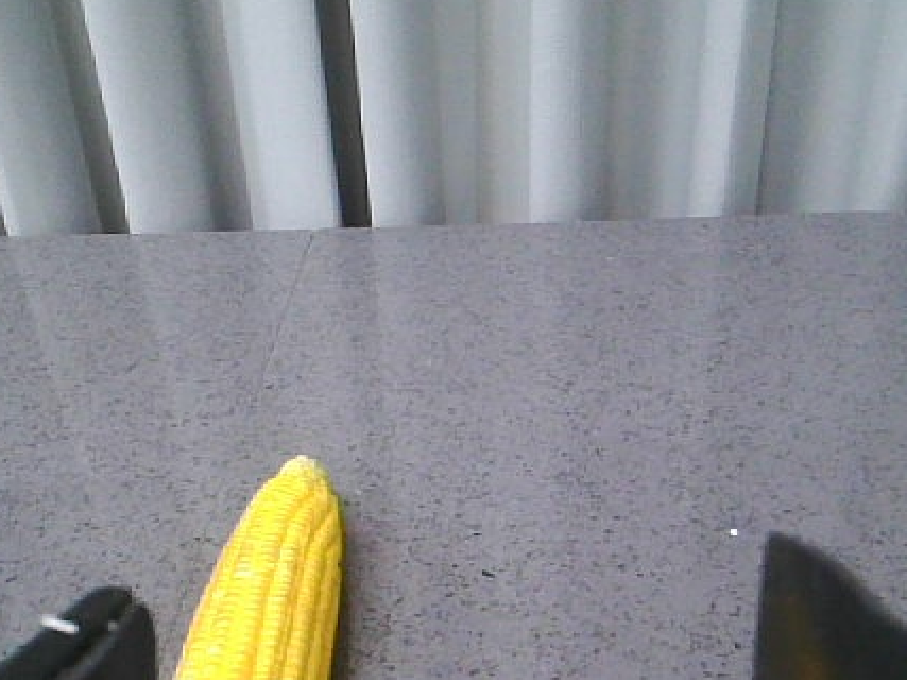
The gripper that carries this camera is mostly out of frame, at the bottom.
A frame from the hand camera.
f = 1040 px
Measure how far the corn at (251, 678) is from the gripper's fingertips. [cm] Leave out the unit. 22.8
